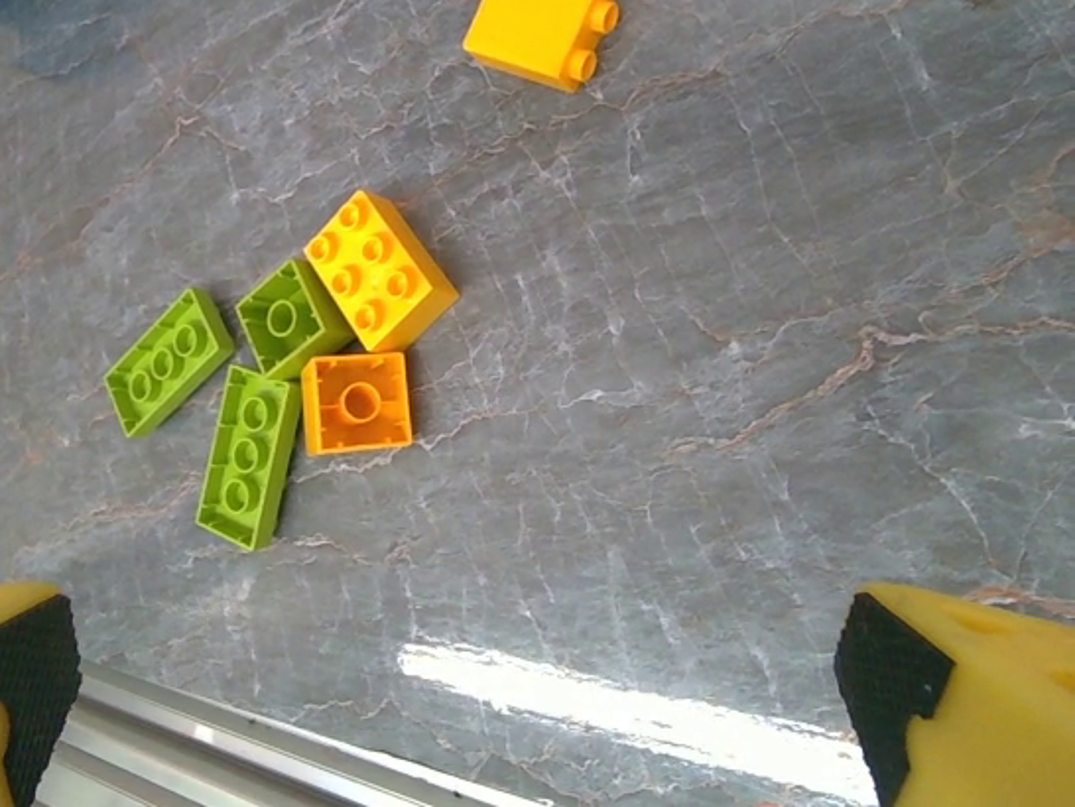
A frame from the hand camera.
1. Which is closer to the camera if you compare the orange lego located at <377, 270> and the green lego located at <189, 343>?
The orange lego
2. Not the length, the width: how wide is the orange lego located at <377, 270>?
35mm
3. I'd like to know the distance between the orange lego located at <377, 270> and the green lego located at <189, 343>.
106mm
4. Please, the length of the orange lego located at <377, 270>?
49mm
